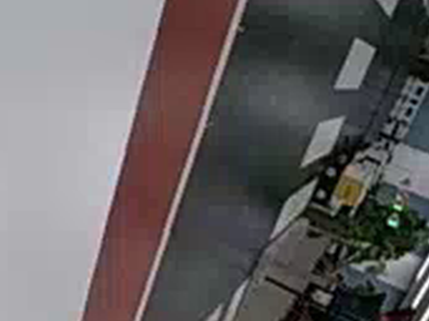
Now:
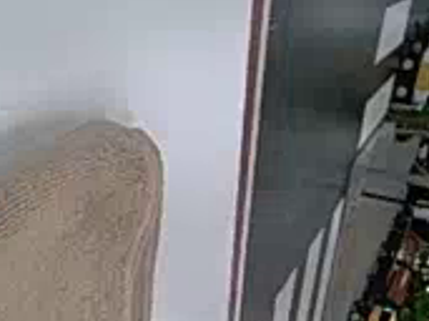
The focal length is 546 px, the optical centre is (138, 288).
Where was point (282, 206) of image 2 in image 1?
[187, 279]
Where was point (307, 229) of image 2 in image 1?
[207, 301]
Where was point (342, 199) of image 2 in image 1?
[246, 280]
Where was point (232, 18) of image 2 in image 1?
[78, 261]
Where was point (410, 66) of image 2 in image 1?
[332, 174]
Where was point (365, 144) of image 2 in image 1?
[278, 235]
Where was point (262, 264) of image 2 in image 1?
out of view
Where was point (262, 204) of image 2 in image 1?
[167, 275]
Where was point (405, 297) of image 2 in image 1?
out of view
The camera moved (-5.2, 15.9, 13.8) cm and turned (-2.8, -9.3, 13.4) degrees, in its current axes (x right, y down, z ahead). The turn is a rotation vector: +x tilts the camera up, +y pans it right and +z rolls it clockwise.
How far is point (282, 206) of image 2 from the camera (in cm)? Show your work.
Same point in image 1: (187, 279)
Lens distortion: small
Without the rotation = (187, 279) rotated by (2.8, 9.3, -13.4) degrees = (271, 230)
Parallax in y = 230 - 206 = 24 px
Pixels from centre = 230 - 288 = -58 px
Depth = (focal length * move down - pixels from centre * move ahead) / parallax = (546 * 15.9 - (-58) * 13.8) / 24 = (8681.4 - (-800.4)) / 24 = 9481.8 / 24 = 395.1 cm
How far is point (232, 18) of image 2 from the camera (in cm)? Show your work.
Same point in image 1: (78, 261)
Lens distortion: small
Without the rotation = (78, 261) rotated by (2.8, 9.3, -13.4) degrees = (158, 239)
Parallax in y = 239 - 18 = 221 px
Pixels from centre = 239 - 288 = -49 px
Depth = (focal length * move down - pixels from centre * move ahead) / parallax = (546 * 15.9 - (-49) * 13.8) / 221 = (8681.4 - (-676.2)) / 221 = 9357.6 / 221 = 42.3 cm
